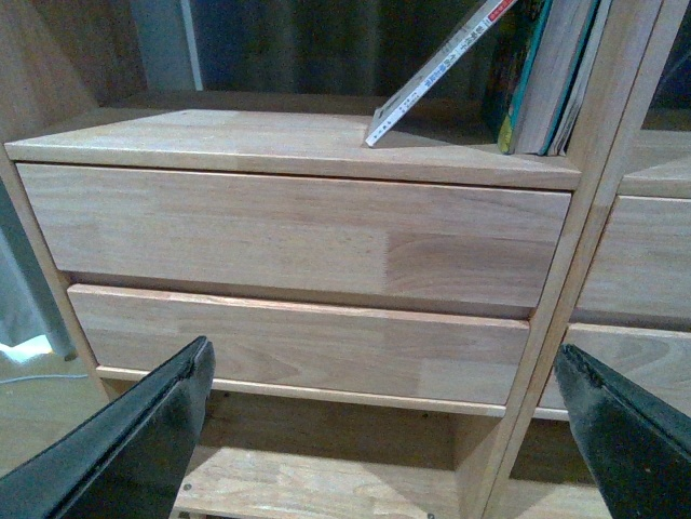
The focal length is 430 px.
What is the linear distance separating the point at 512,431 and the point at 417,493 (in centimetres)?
32.8

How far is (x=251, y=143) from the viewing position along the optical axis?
0.436 m

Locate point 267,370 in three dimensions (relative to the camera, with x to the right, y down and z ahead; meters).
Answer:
(-0.100, 0.136, 0.556)

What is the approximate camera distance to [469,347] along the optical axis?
19.64 inches

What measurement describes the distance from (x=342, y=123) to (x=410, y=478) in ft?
2.246

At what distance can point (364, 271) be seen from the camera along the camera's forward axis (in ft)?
1.498

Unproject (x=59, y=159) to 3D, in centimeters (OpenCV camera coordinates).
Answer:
(-28.7, -10.6, 43.0)

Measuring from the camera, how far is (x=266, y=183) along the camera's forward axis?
0.414 m

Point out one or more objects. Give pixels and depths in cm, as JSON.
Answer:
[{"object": "low open shelf", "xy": [314, 480], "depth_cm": 83.1}, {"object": "paperback", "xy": [443, 67], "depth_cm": 37.4}, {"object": "teal book", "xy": [545, 70], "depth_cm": 37.3}]

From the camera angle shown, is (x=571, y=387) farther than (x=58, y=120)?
No

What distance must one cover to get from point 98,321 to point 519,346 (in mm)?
517

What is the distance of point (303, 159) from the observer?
39.9cm

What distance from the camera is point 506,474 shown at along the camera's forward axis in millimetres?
638

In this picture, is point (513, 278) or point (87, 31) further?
point (87, 31)

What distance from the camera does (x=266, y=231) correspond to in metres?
0.443

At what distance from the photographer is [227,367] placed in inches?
22.11

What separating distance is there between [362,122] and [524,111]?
0.191 m
